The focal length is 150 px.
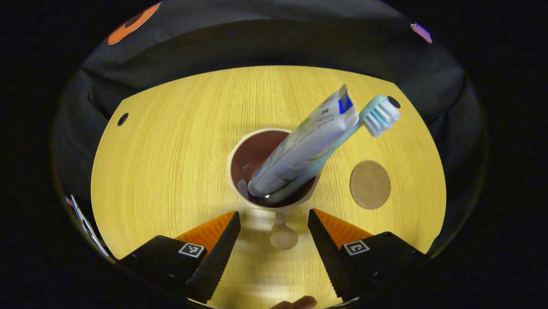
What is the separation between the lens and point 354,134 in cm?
22.9

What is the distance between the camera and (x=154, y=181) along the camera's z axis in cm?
18.4

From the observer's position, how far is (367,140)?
0.22m

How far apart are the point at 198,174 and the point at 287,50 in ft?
1.19

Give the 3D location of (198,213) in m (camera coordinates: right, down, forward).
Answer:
(-0.107, 0.094, 0.170)

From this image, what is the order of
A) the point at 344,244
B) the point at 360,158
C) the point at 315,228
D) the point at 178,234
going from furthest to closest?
the point at 360,158, the point at 178,234, the point at 315,228, the point at 344,244

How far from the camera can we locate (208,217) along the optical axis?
169mm

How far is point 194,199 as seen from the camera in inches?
7.02

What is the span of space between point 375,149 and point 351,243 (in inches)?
8.41

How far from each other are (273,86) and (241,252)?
13.49 inches

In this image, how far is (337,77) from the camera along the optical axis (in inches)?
12.05

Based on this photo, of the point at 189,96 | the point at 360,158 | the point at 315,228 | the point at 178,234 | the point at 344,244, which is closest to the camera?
the point at 344,244

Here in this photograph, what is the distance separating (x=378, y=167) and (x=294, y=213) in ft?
0.55

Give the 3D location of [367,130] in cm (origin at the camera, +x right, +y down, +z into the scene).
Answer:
(17.9, -5.2, 23.4)

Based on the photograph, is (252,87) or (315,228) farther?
(252,87)

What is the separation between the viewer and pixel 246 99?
26.1 centimetres

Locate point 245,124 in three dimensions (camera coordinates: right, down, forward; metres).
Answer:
(-0.048, -0.057, 0.234)

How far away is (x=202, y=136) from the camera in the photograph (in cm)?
22.3

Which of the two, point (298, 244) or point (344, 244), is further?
point (298, 244)

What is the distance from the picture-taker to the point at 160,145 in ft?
0.70

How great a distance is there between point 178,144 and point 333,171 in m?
0.26

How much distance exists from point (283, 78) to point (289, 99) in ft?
0.28
